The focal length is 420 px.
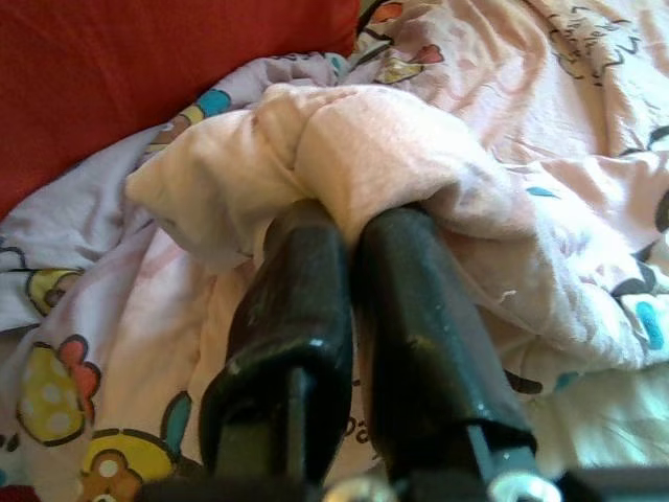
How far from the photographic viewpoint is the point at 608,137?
41.6cm

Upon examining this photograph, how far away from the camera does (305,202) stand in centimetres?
8.9

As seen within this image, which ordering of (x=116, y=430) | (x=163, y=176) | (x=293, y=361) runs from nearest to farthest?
1. (x=293, y=361)
2. (x=163, y=176)
3. (x=116, y=430)

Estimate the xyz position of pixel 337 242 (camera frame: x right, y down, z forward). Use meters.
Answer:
(0.001, -0.001, 0.068)

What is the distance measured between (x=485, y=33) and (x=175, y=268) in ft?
1.60

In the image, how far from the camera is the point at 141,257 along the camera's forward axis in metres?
0.31

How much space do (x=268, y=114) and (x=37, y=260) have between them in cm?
31.5

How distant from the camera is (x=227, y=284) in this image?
30.0cm

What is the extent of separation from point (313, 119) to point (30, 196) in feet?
1.20

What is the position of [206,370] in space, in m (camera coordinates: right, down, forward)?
(-0.082, 0.081, 0.272)

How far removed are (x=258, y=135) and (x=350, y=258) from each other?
45 millimetres

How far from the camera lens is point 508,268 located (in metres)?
0.10

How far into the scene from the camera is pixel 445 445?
66 mm

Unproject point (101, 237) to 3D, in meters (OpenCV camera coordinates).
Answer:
(-0.189, -0.007, 0.344)

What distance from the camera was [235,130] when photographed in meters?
0.11

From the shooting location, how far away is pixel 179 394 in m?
0.27

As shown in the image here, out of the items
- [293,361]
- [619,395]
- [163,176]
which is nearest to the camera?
[293,361]

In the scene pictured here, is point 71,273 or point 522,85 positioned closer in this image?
point 71,273

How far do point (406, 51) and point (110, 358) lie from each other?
50.1 centimetres

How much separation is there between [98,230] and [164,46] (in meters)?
0.16

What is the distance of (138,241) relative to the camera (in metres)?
0.32

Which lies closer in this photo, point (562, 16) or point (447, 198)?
point (447, 198)
